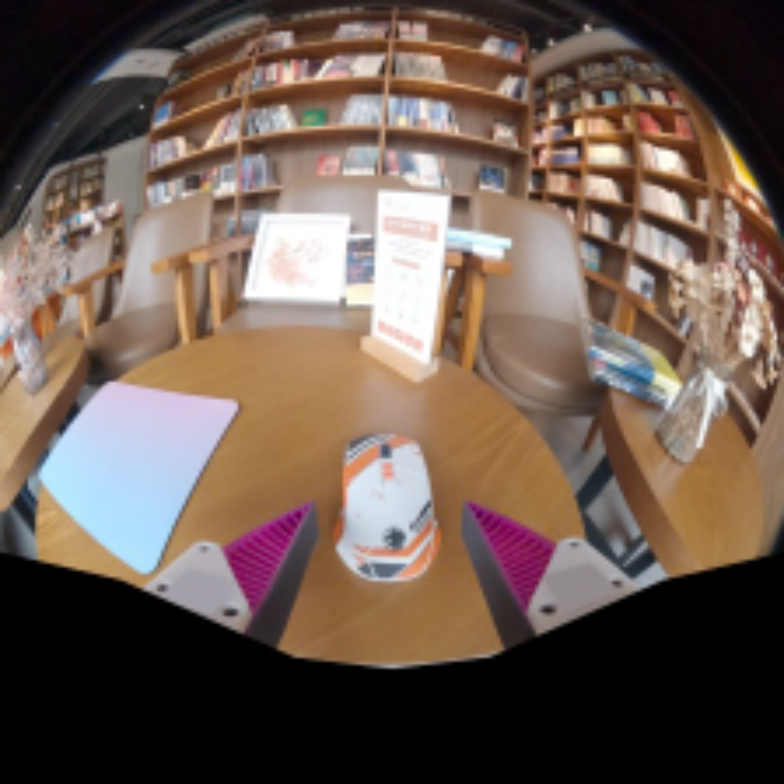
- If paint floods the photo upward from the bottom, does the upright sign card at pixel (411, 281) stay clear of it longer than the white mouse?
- Yes
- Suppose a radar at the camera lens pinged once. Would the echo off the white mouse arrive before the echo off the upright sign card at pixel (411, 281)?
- Yes
